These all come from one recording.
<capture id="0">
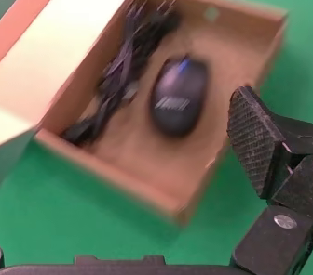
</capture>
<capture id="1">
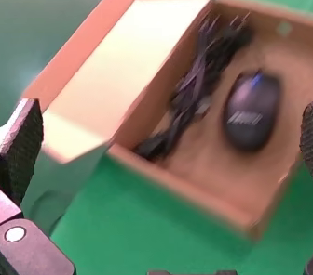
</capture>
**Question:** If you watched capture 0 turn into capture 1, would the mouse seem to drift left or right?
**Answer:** Right.

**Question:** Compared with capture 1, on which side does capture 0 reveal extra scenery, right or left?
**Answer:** Right.

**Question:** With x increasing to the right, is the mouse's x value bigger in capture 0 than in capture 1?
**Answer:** No.

